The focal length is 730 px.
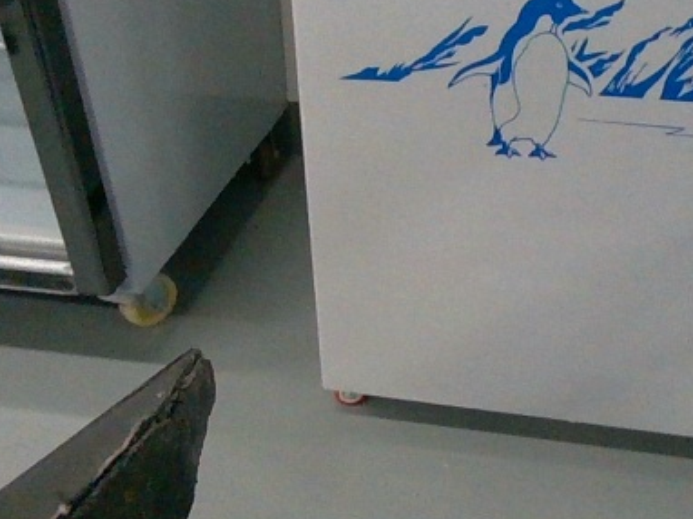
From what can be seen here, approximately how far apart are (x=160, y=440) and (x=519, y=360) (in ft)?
1.828

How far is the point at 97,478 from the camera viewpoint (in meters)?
0.077

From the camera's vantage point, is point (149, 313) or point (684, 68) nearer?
point (684, 68)

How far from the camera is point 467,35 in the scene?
49.8cm

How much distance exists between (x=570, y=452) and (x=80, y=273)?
20.48 inches

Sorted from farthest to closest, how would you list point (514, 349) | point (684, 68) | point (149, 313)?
point (149, 313) → point (514, 349) → point (684, 68)

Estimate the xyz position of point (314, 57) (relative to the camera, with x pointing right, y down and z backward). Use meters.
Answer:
(-0.023, -0.149, -0.535)

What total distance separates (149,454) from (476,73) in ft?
1.533

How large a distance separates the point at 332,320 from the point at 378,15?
26.2 cm

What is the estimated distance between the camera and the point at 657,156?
50.4 cm

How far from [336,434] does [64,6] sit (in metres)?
0.468

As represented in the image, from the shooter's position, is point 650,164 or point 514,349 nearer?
point 650,164

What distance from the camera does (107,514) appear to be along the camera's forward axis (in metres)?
0.078

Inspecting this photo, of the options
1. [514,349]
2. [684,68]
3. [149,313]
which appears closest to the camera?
[684,68]

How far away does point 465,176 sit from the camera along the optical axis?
55.4 cm

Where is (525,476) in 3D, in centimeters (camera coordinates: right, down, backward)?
(17.9, 21.6, -71.4)

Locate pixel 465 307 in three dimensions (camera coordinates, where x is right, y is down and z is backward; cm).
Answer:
(10.1, 4.0, -60.8)

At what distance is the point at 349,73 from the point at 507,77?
117mm

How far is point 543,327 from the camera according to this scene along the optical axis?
59.5 centimetres

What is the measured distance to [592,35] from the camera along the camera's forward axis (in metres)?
0.473

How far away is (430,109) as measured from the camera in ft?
1.751

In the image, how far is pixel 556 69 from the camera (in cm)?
49.3
